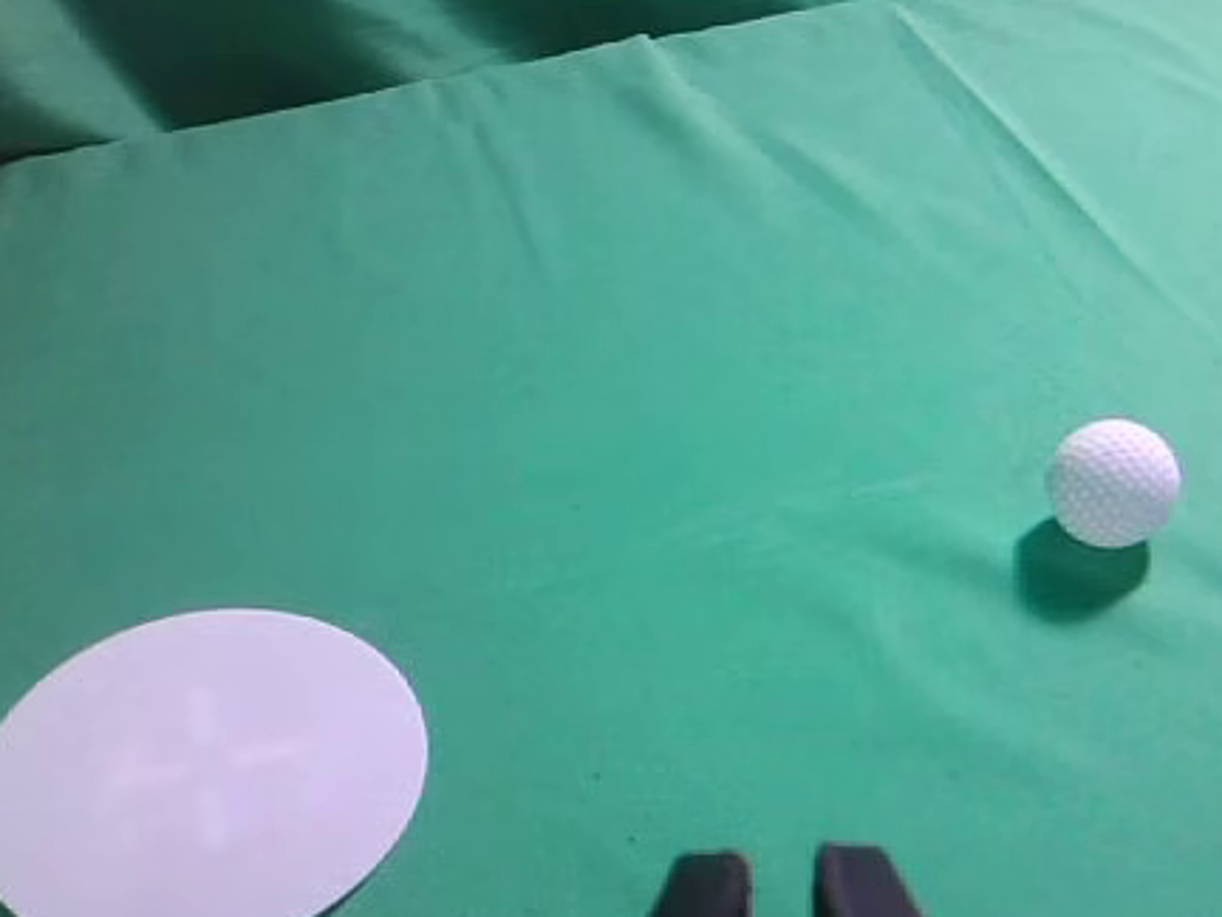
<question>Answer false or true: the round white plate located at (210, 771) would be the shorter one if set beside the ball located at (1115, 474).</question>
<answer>false</answer>
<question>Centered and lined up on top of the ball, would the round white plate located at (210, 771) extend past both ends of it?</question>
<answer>yes</answer>
